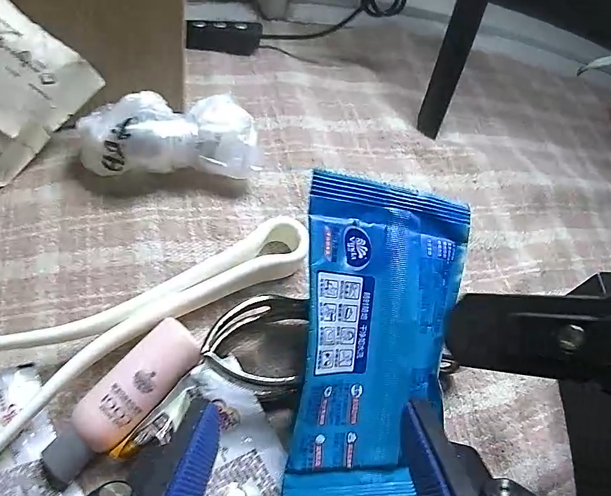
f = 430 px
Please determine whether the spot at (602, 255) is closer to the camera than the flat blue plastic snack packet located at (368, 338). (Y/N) N.
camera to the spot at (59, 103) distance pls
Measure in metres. Approx. 0.180 metres.
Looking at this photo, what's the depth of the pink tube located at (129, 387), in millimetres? Approx. 132 millimetres.
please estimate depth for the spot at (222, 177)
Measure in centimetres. Approx. 20.7 centimetres.
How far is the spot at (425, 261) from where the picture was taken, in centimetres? Approx. 15.8 centimetres.
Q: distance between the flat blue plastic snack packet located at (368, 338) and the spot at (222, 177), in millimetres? Approx. 108 millimetres.
